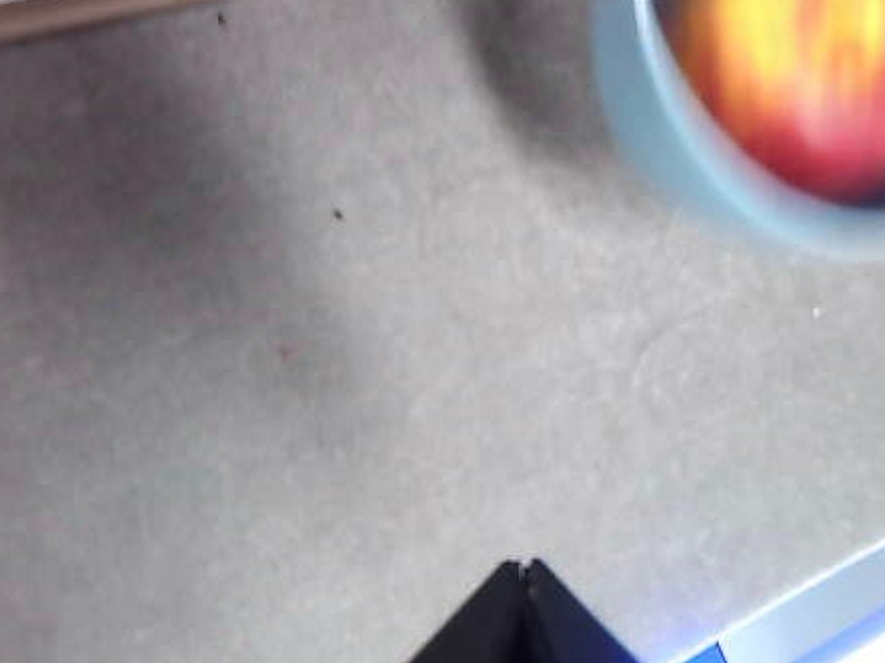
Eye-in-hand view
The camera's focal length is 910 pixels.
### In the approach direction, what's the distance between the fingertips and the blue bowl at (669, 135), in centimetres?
about 16.8cm

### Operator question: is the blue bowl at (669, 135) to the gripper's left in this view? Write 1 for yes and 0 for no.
0

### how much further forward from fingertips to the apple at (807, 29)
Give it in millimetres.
about 205mm

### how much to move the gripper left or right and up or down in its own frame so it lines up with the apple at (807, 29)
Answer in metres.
right 0.089m, up 0.081m

